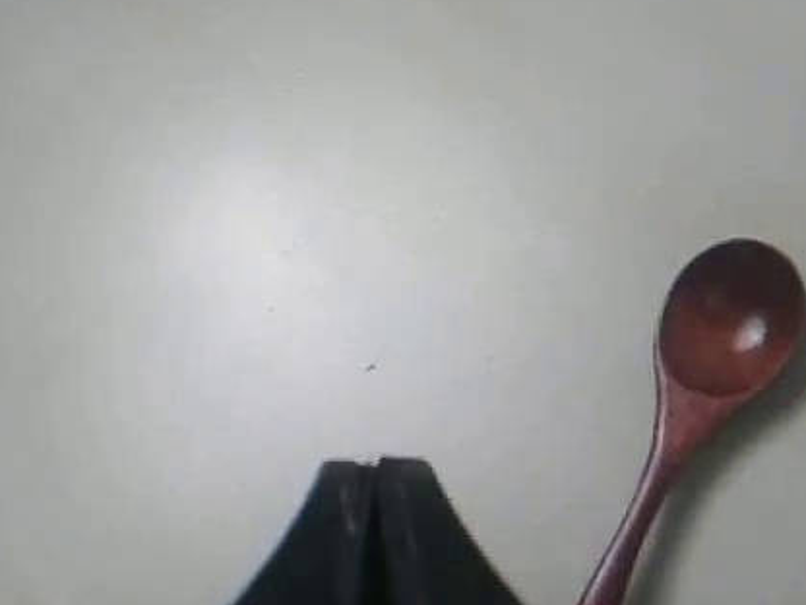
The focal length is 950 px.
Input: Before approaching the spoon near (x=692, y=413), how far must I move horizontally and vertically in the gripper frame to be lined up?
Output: 9.2 cm to the right, 6.3 cm down
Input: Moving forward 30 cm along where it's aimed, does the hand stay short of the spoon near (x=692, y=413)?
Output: no
